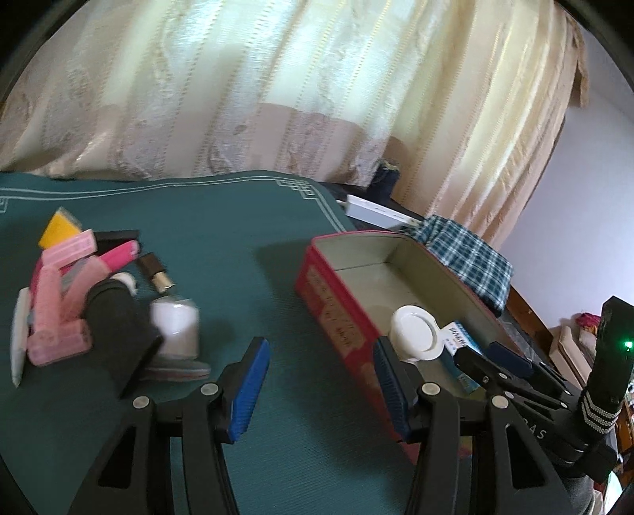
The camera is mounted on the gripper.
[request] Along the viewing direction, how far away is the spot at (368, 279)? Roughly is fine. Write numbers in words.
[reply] thirty-two centimetres
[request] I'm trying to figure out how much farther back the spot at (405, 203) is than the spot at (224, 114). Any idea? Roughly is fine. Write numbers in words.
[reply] twenty-nine centimetres
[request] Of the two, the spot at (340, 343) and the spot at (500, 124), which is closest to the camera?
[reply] the spot at (340, 343)
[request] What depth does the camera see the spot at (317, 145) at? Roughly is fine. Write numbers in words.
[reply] forty-eight centimetres
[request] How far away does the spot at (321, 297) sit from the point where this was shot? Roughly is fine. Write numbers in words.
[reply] twenty-three centimetres
